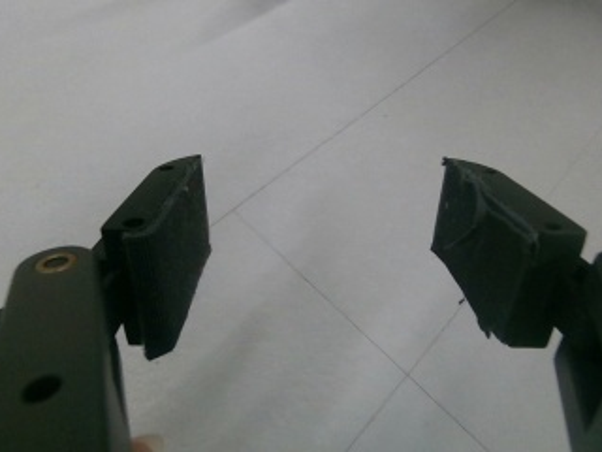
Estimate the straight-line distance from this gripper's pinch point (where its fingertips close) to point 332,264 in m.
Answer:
0.06

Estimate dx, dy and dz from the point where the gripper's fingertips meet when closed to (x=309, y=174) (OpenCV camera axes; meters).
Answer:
(0.001, -0.019, 0.077)

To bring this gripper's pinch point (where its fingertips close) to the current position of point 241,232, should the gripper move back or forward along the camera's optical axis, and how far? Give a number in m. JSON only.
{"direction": "forward", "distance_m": 0.058}

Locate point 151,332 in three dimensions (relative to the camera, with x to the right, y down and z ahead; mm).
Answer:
(-31, 22, 84)

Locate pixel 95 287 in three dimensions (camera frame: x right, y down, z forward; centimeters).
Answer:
(-3.5, 1.0, 6.9)

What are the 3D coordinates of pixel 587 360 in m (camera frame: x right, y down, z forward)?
(0.049, 0.023, 0.070)

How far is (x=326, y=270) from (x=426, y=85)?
0.13m

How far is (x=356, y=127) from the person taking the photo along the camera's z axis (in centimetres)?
20.3

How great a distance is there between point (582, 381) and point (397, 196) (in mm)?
120

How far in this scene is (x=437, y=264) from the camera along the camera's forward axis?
0.17 metres

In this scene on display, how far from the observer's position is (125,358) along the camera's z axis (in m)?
0.14

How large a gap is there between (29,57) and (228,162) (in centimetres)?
12.5

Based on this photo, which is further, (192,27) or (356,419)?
(192,27)

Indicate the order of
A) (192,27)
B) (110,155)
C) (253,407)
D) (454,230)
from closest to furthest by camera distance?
1. (454,230)
2. (253,407)
3. (110,155)
4. (192,27)

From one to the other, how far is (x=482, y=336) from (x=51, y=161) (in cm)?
19.0

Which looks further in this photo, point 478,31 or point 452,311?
point 478,31

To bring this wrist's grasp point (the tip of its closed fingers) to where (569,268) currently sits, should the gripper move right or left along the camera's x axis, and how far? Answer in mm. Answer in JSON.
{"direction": "right", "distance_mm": 48}

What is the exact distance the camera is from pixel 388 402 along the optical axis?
137 mm

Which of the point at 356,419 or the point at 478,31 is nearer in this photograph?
the point at 356,419

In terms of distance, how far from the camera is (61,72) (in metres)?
0.20

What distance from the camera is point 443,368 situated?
0.14m

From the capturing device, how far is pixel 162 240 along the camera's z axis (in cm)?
8.1

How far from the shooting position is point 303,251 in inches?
6.47

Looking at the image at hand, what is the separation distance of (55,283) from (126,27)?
206mm

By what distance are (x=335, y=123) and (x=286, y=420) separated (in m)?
0.14

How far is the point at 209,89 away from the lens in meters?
0.21

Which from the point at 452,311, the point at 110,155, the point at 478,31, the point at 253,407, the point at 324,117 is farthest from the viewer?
the point at 478,31
